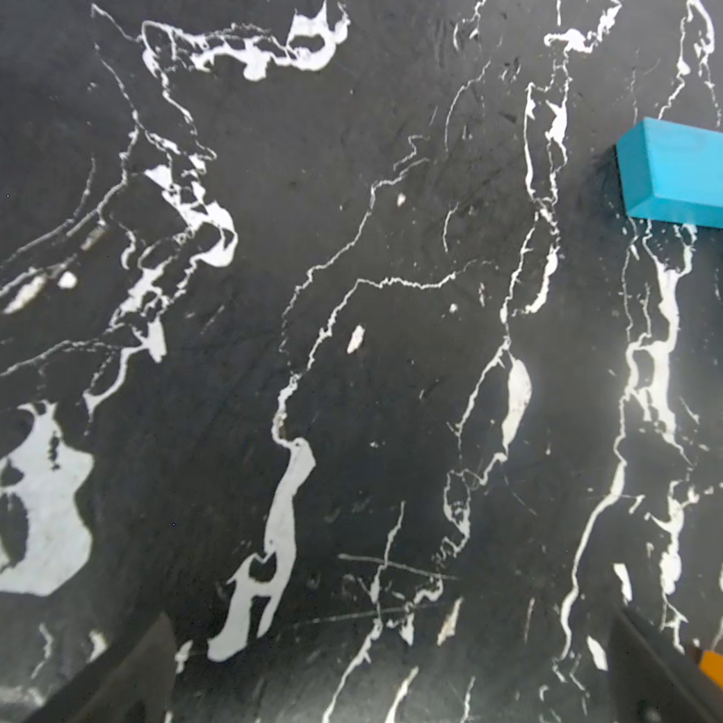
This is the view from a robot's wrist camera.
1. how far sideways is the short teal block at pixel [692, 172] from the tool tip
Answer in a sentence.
I need to move sideways to line up with the short teal block at pixel [692, 172], and the move is 4.3 inches right.
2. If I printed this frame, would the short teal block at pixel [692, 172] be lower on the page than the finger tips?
No.
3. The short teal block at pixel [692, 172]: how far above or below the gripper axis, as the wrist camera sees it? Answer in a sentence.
Viewed through the wrist-mounted camera, the short teal block at pixel [692, 172] is displaced vertically from the gripper's boresight by 2.8 inches up.
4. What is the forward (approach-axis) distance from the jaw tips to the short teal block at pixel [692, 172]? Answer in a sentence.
Along where the gripper points, the separation between its tips and the short teal block at pixel [692, 172] is 4.8 inches.
